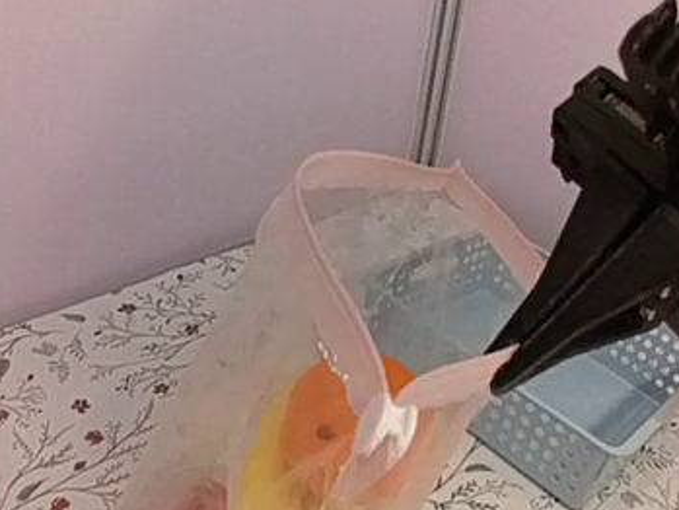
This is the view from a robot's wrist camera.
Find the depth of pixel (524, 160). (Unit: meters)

The camera is 0.902 meters from pixel (524, 160).

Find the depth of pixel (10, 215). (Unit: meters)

The camera is 0.575 meters from pixel (10, 215).

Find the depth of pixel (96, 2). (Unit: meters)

The camera is 0.540 meters from pixel (96, 2).

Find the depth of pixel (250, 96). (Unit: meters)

The camera is 0.726 meters from pixel (250, 96).

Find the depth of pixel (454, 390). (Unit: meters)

The camera is 0.195 meters from pixel (454, 390).

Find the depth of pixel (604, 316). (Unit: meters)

The camera is 0.191 meters from pixel (604, 316).

